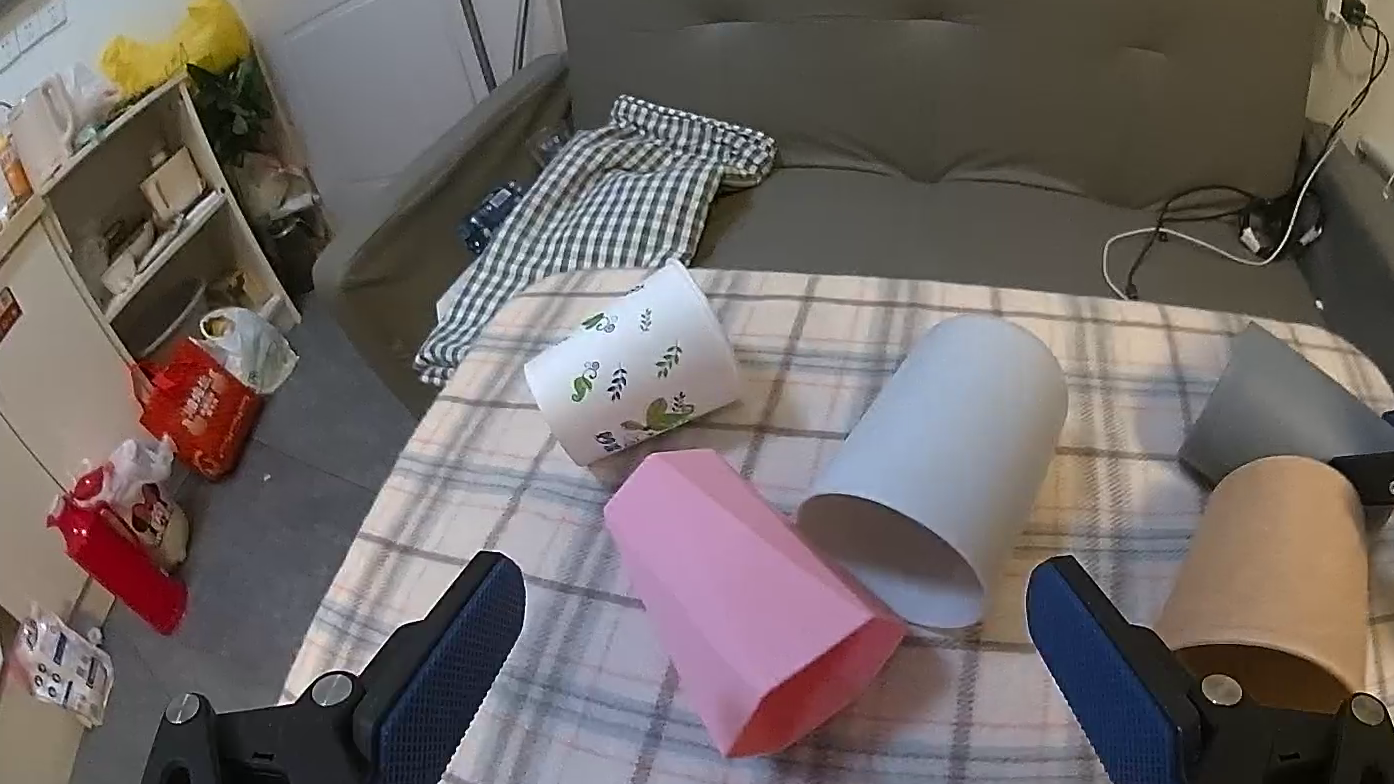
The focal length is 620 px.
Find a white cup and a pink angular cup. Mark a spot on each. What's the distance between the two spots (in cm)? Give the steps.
White cup: at (648, 361), depth ≈ 24.3 cm
Pink angular cup: at (771, 641), depth ≈ 15.2 cm
Gap in the image plane ≈ 9.1 cm
Depth gap = 24.3 - 15.2 = 9.1 cm
Straight-line distance = √(gap in the image plane² + depth gap²) = √(9.1² + 9.1²) = 12.9 cm
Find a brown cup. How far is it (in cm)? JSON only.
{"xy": [1265, 605], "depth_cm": 11.7}
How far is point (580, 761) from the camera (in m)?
0.181
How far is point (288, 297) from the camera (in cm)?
131.9
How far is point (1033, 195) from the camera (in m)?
0.779
